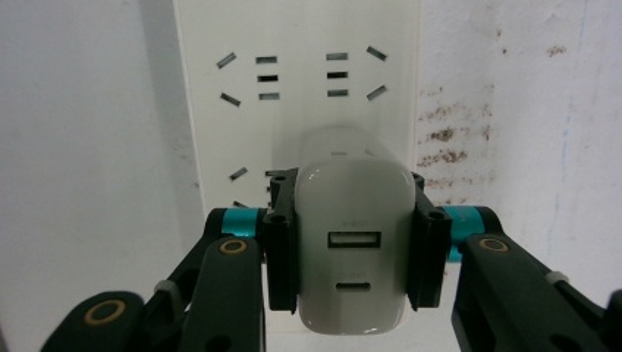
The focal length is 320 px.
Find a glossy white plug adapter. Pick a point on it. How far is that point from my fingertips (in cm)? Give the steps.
Where the fingertips would meet: at (335, 194), depth: about 11.2 cm
Glossy white plug adapter: at (355, 185), depth: about 8.0 cm
Forward = object depth - fingertip depth = 8.0 - 11.2 = -3.2 cm
Right of the fingertips: about 0.3 cm
Down from the fingertips: about -0.4 cm
Total distance = sqrt(forward^2 + right^2 + down^2) = sqrt((-3.2)^2 + 0.3^2 + (-0.4)^2) = 3.2 cm
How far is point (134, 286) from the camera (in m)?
0.170
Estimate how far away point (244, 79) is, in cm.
11.6
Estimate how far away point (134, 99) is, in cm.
14.5
